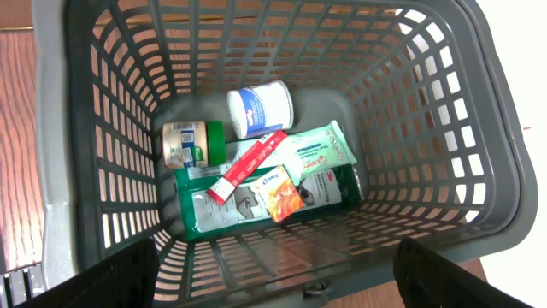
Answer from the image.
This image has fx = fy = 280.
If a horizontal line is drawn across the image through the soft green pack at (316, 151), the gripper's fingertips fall below it.
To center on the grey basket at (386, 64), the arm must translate right.
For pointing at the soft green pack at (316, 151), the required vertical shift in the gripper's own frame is down.
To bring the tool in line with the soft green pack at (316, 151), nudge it right.
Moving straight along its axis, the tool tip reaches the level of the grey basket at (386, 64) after 0.376 m.
